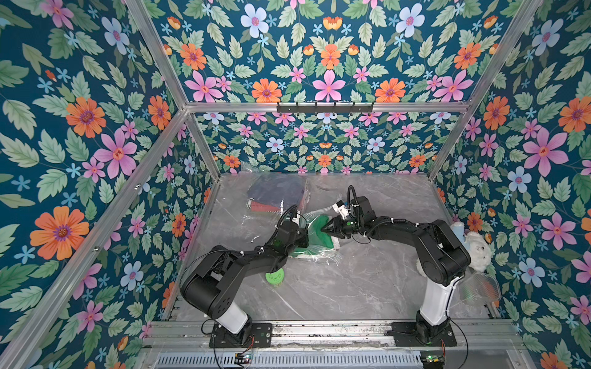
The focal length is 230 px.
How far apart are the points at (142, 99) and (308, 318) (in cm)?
93.5
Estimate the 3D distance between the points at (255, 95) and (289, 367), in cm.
97.9
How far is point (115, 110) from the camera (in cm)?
64.6
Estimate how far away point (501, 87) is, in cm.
82.3
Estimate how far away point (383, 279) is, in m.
0.88
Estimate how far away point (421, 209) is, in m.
1.09
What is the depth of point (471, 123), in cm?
97.5
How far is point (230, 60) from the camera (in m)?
0.82
